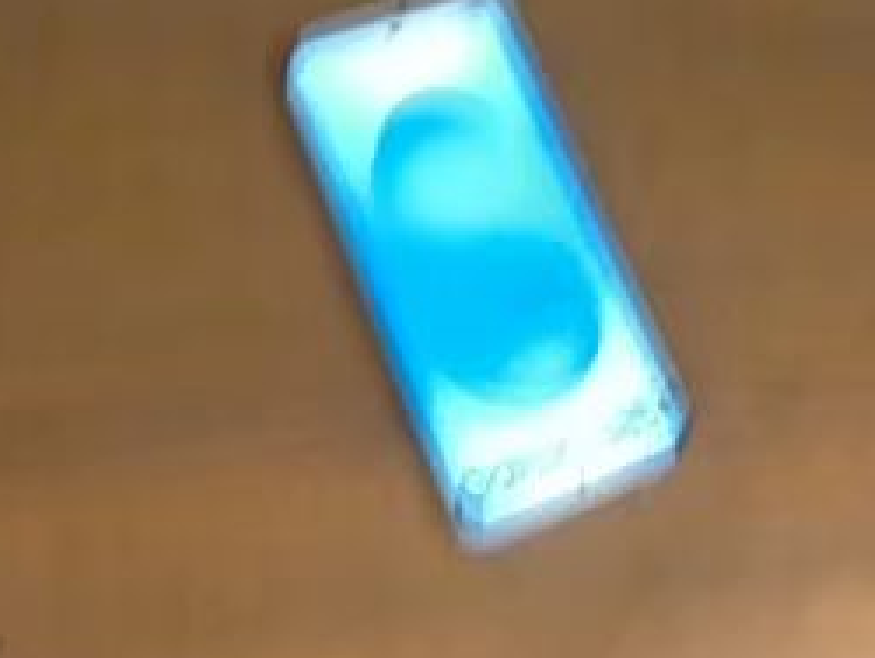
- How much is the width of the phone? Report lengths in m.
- 0.078 m
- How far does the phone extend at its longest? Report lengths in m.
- 0.169 m
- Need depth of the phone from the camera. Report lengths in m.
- 0.335 m
